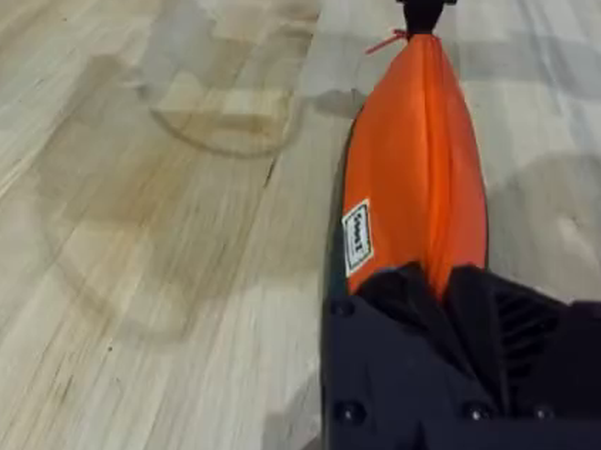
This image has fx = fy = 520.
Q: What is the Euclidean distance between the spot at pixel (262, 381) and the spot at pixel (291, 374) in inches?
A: They're about 0.6 in apart.
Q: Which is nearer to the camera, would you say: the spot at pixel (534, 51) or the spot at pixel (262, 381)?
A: The spot at pixel (262, 381) is closest.
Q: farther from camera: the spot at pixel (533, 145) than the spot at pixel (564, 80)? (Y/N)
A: N
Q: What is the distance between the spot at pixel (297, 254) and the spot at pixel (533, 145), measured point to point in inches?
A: About 9.1 in.
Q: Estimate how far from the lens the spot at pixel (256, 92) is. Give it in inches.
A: Looks like 15.5 in.
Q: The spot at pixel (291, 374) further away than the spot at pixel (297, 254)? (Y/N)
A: N
